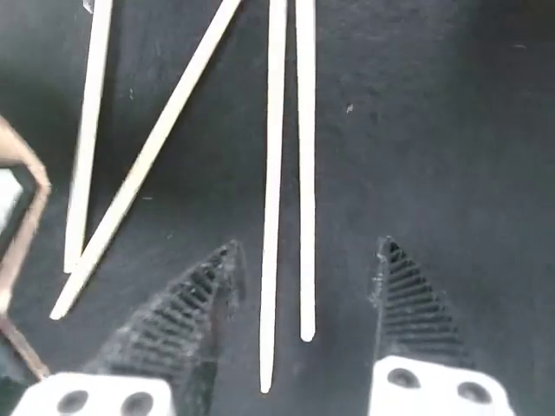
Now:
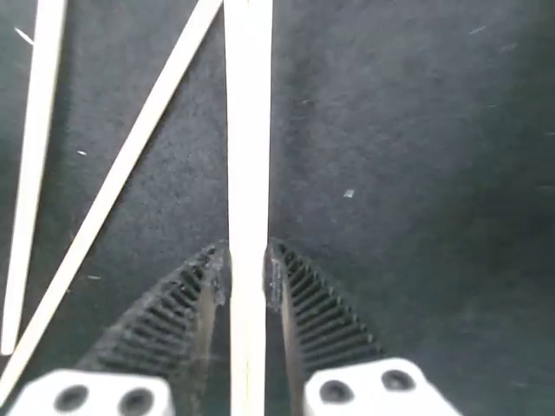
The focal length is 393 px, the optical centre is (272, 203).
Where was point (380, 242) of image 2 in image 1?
[392, 155]
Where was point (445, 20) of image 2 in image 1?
out of view
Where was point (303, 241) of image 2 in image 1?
[322, 158]
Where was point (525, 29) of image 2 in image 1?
out of view
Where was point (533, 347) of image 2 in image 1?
[549, 249]
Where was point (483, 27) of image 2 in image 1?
out of view
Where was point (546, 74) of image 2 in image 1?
out of view
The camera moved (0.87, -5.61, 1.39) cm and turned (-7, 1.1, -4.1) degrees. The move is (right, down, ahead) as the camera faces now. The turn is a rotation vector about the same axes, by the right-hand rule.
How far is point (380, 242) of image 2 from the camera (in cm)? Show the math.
Same point in image 1: (392, 155)
Lens distortion: small
With the camera's turn undone = (392, 155) rotated by (7, -1.1, 4.1) degrees = (391, 114)
Parallax in y = 114 - 242 = -128 px
Pixels from centre = 114 - 203 = -89 px
Depth = (focal length × move down - pixels from centre × move ahead) / parallax = (393 × (-5.61) - (-89) × 1.39) / (-128) = (-2204.73 - (-123.71)) / (-128) = -2081.02 / (-128) = 16.3 cm
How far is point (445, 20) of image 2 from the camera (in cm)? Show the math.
Same point in image 1: out of view, so can't triangulate
Estimated depth ≈ 14.7 cm
